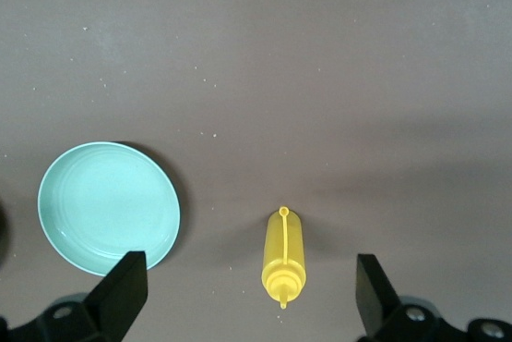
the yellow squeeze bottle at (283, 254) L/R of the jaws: right
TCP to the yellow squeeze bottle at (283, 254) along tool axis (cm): 22.3
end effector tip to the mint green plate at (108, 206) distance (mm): 424
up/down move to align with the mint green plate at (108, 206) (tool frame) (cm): 8.9 down
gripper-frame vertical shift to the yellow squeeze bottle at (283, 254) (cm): 10.4 down
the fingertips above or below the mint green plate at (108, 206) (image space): below
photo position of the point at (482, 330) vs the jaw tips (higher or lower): lower
